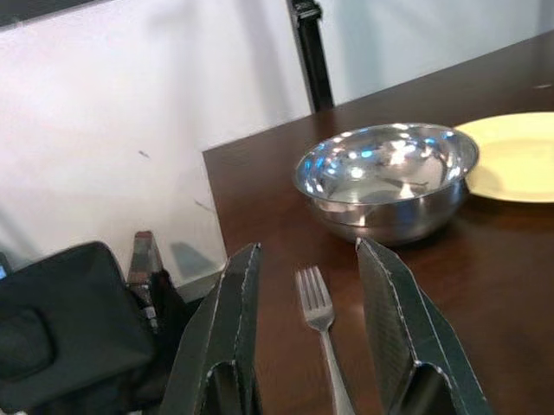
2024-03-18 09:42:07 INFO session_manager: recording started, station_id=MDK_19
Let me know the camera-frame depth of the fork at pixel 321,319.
Maybe 271mm.
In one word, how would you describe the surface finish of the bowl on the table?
Shiny
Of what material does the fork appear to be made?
Silver-coloured metal
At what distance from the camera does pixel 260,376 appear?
About 247mm from the camera.
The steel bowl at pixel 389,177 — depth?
About 359mm.
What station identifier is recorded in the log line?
The station identifier recorded is MDK_19.
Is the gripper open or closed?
It is open.
